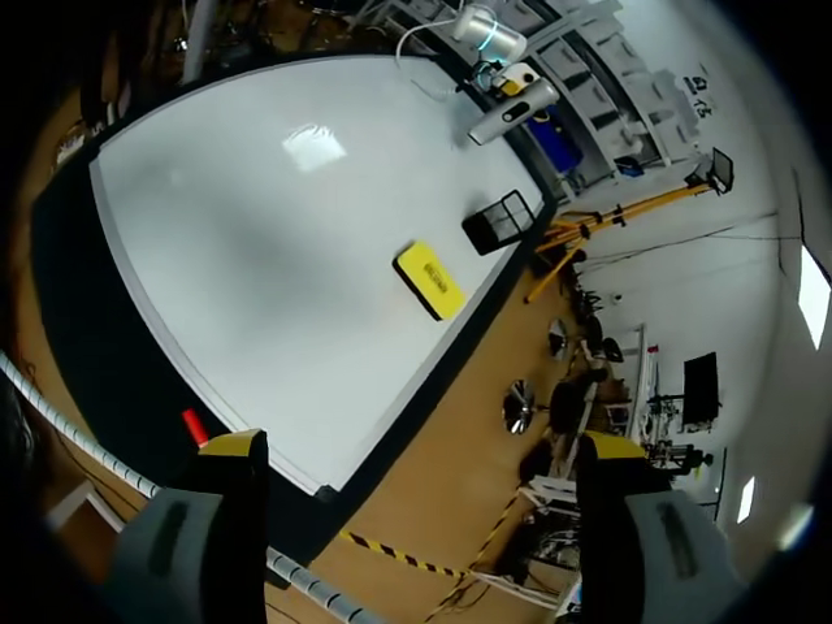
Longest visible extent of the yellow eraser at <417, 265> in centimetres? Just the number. 11.1
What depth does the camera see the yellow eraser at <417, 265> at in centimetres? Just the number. 35.7
